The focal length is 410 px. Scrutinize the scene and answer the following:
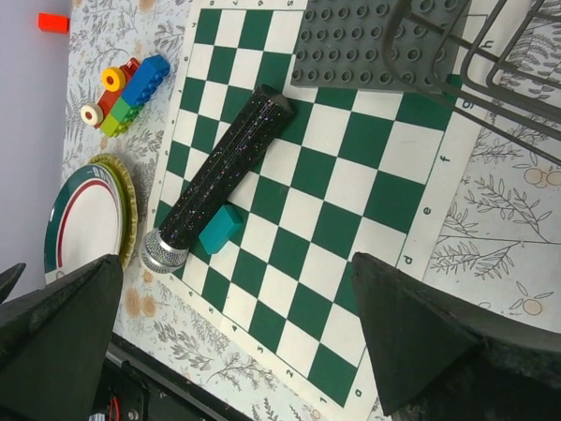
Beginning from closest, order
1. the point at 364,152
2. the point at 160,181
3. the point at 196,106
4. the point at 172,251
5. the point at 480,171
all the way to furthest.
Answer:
1. the point at 480,171
2. the point at 364,152
3. the point at 172,251
4. the point at 196,106
5. the point at 160,181

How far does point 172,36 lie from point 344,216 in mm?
316

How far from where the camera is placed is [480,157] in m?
0.27

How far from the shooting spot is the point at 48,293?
0.316 ft

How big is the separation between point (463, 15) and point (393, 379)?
0.25 m

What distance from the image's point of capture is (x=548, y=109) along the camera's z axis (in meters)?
0.25

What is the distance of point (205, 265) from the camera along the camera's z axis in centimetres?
43.0

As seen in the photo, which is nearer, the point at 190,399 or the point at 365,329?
the point at 365,329

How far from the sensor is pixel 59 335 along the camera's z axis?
9.3 centimetres

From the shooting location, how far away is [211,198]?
15.11 inches

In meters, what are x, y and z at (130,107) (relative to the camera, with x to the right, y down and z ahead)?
(-0.187, -0.128, 0.487)

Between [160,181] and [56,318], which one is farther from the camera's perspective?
[160,181]

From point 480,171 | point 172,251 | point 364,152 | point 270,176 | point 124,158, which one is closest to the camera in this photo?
point 480,171

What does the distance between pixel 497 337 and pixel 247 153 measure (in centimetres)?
30.0

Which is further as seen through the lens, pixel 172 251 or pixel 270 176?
pixel 172 251

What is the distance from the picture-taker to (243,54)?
0.40 meters

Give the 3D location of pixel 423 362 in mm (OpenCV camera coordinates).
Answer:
(32, 35, 96)

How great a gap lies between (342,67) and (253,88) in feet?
0.34

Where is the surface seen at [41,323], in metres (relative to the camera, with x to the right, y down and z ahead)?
(-0.053, 0.025, 0.085)

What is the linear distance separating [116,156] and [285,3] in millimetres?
320

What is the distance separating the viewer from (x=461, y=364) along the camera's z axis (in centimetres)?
8.1

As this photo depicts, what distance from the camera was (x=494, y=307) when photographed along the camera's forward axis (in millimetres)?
264

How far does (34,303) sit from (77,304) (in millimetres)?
15
